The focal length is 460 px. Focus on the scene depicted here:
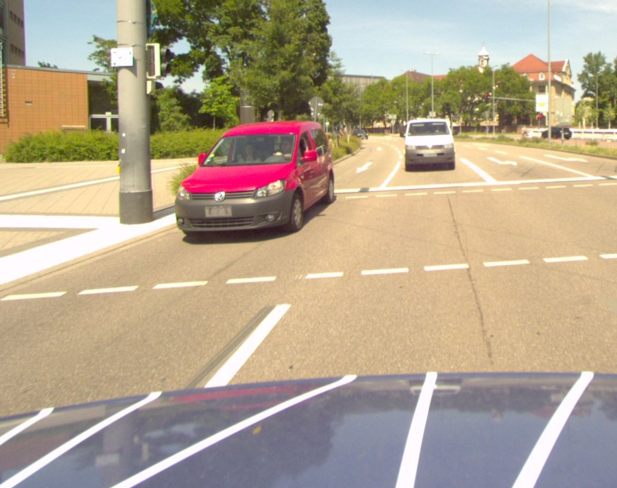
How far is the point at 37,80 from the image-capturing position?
1203 inches

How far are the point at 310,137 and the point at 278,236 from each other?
2.64 m

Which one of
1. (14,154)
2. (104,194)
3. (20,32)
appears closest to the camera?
(104,194)

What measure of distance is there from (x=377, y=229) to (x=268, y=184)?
1.97 m

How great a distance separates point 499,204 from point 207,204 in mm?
5674

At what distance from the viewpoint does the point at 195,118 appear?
55580 mm

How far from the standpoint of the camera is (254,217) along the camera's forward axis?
6.93m

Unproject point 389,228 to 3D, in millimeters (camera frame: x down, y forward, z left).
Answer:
(-232, 7977, -1428)

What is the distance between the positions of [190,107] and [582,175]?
161 feet

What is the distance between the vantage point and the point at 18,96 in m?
30.5

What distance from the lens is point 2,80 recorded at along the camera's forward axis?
98.0 ft

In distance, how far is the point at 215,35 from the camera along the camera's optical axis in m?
45.7

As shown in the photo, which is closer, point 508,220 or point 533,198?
point 508,220

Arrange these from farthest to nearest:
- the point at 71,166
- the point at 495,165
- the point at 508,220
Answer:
the point at 71,166, the point at 495,165, the point at 508,220

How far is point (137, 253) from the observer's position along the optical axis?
26.0 ft

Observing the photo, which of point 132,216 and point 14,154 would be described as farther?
point 14,154

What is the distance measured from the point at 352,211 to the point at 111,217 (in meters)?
4.71

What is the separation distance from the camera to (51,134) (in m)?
27.5

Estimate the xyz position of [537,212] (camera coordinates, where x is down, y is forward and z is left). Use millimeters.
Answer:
(-482, 8122, -4353)

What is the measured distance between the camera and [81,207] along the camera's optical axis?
1178cm

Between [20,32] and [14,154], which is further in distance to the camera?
[20,32]

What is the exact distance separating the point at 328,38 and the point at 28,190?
3680cm

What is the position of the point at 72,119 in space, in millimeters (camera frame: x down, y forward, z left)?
(-7747, 31634, 13636)
